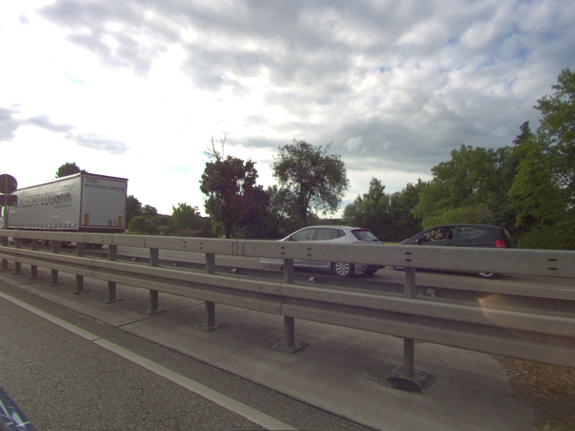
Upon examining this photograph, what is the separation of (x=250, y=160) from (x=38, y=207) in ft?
47.5

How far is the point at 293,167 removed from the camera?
72.5ft

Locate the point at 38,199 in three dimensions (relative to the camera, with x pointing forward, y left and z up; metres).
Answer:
(22.76, 16.06, 0.99)

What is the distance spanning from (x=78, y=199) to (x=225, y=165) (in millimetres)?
9757

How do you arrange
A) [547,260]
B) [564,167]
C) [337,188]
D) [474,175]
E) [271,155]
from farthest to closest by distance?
[474,175], [337,188], [271,155], [564,167], [547,260]

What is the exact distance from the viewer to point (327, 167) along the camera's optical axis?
21951mm

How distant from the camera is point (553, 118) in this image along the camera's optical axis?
44.8 feet

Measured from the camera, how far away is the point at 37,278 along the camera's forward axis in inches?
346

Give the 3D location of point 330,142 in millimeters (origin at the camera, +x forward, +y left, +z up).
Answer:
(22672, -2722, 4511)

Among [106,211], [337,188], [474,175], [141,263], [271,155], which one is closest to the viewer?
[141,263]

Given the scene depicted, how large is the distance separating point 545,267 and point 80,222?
20331 mm

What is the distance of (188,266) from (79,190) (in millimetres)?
10526

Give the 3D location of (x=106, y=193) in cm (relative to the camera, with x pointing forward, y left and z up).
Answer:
(1971, 1008, 123)

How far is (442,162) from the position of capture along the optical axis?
166 feet

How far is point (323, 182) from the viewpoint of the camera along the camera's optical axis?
22.3 meters

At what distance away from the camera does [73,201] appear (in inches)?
763

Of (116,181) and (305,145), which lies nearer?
(116,181)

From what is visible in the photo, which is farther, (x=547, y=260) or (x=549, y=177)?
(x=549, y=177)

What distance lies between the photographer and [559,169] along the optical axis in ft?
48.2

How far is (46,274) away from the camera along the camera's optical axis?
950 cm

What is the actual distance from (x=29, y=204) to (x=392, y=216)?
68292 millimetres

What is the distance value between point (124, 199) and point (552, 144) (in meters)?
21.0

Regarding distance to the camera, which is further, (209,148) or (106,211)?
(209,148)
